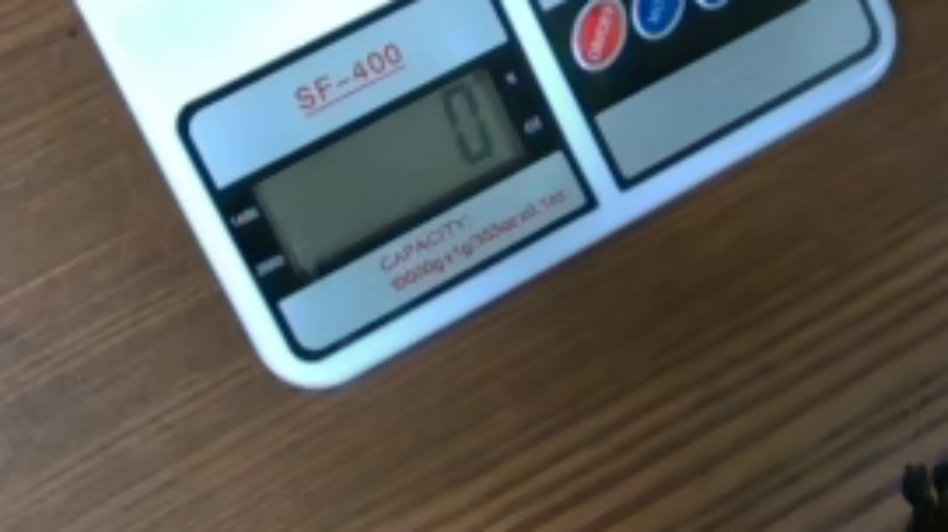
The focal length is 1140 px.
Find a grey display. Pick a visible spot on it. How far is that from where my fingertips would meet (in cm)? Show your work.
Where the fingertips would meet: pixel (407, 520), depth: about 9.5 cm
Grey display: pixel (442, 145), depth: about 22.5 cm
Ahead = object depth - fingertip depth = 22.5 - 9.5 = 13.0 cm
Right of the fingertips: about 0.6 cm
Down from the fingertips: about -2.8 cm
Straight-line distance = sqrt(ahead^2 + right^2 + down^2) = sqrt(13.0^2 + 0.6^2 + (-2.8)^2) = 13.3 cm
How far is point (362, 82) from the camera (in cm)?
22.2
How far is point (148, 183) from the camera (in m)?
0.23
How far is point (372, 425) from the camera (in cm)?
23.8
